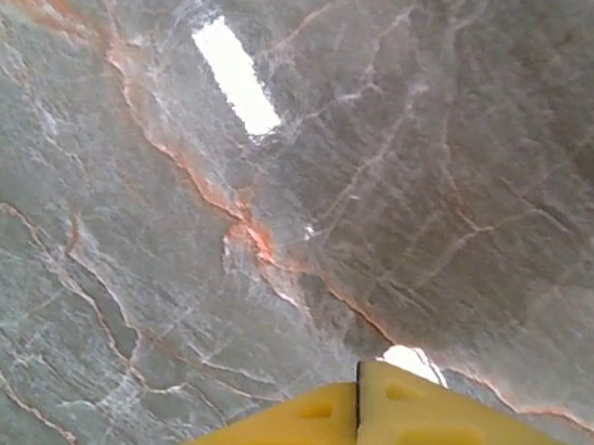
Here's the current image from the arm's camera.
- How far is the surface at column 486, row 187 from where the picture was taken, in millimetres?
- About 85 millimetres from the camera.
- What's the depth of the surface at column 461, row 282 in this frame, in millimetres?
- Close to 93 millimetres.
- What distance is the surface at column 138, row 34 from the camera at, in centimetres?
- 9.0 centimetres or so.
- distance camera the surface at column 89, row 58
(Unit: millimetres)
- Approximately 94 millimetres.
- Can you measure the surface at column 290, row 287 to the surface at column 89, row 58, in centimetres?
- About 5.0 centimetres apart.
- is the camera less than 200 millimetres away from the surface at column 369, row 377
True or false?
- true
